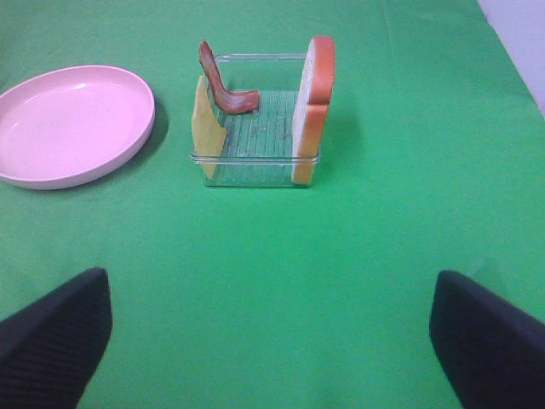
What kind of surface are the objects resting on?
A plain green surface.
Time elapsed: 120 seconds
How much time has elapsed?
120 seconds have elapsed.
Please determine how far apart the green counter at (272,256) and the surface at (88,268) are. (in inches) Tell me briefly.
About 6.9 in, straight-line.
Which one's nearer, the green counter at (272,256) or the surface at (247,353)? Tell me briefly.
Looks like the surface at (247,353).
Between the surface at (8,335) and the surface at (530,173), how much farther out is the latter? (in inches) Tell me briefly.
The gap is 14.7 in.
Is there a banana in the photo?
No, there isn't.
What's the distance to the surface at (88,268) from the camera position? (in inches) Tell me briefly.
16.0 in, roughly.
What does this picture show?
A pink oval plate and a wire rack holding a reddish-brown object and two upright slices sit on a green surface, with two dark gripper fingers at the bottom corners.
